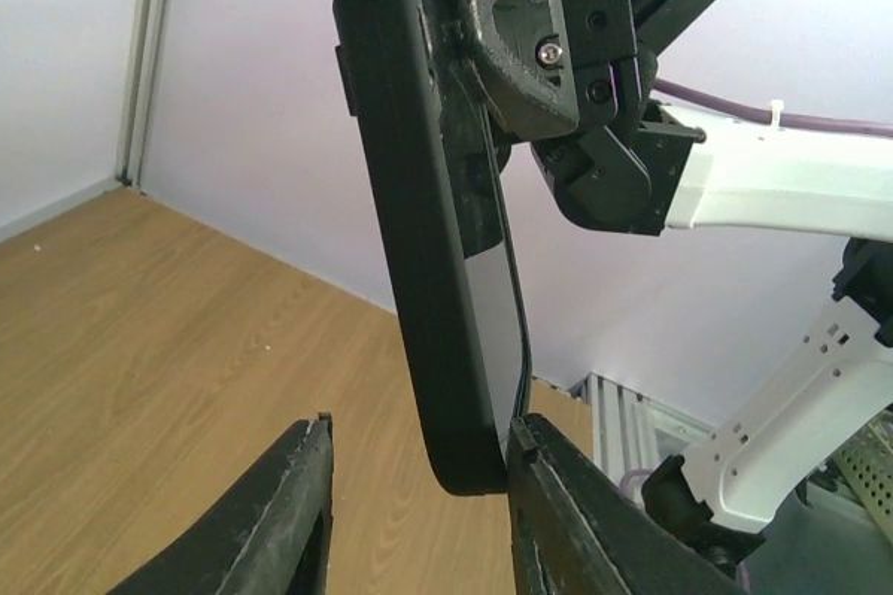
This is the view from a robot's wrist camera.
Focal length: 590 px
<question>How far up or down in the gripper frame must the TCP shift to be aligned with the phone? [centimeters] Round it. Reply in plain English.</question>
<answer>Should be 5 cm up.</answer>
